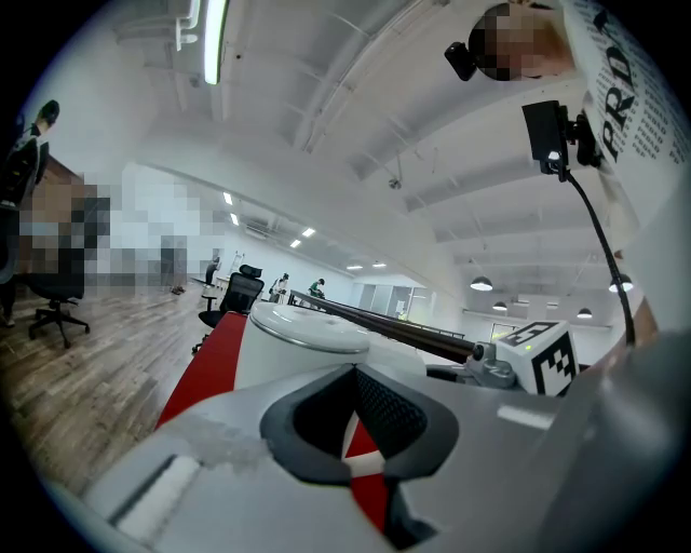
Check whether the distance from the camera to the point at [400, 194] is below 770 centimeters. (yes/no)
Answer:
yes
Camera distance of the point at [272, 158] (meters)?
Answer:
2.085 meters
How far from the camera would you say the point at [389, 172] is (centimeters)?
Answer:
196.4 centimeters
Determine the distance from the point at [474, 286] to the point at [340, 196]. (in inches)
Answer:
130.1 inches
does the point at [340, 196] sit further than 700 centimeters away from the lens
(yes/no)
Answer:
no
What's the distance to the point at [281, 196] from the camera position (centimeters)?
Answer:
222.8 centimeters
